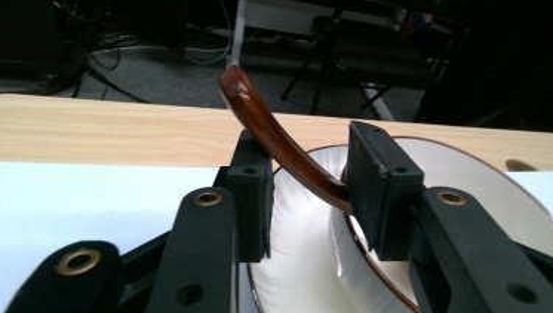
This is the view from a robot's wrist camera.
Operator: which one is more distant the glossy brown curved spoon or pixel [9, 134]
Robot: Pixel [9, 134]
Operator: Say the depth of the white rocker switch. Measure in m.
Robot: White rocker switch not found
